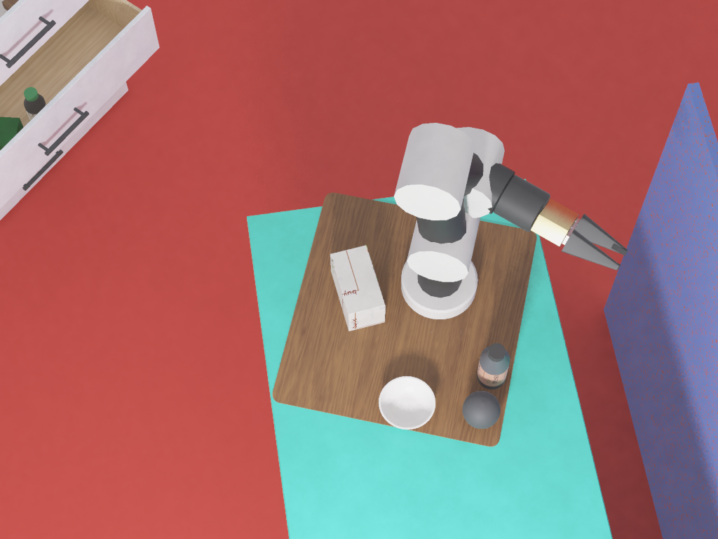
Operator: camera to point <87, 74> distance pls
Robot: Estimated at 10 feet.
Operator: Measure how far the bottle at <493, 366> and the box at <357, 288> are from each other.
Robot: Roughly 1 foot.
Operator: If I'm looking through this camera, how far away is point <428, 142>?
Robot: Point <428, 142> sits about 7 feet away.
Operator: What distance is point <418, 383> from the camera at?
Robot: Somewhere near 8 feet.
Operator: Find out if the box at <357, 288> is farther than 18 feet from the camera
(Y/N)
Robot: N
Operator: I want to know how far the ball at <481, 410> is from the camera.
Robot: Maybe 8 feet.
